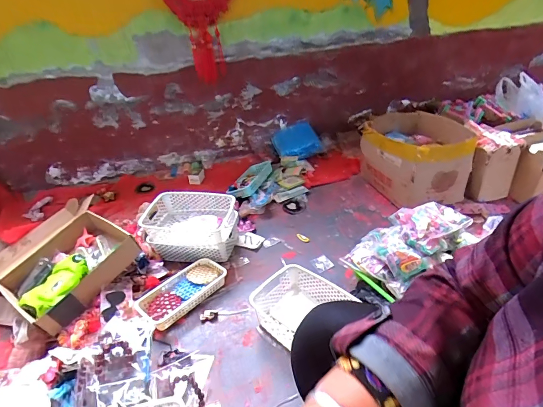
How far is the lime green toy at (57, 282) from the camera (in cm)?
99.1
